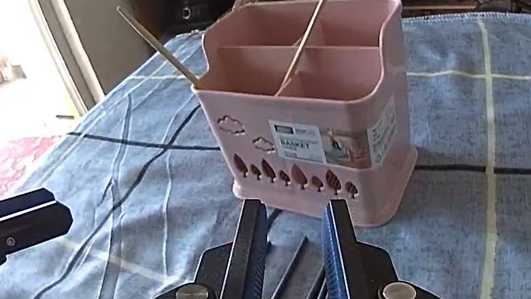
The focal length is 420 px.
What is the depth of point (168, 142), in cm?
45.5
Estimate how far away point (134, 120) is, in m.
0.517
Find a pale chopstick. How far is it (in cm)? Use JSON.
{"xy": [306, 40], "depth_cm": 28.6}
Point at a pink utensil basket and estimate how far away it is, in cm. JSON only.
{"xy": [333, 135], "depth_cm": 26.4}
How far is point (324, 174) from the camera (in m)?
0.292
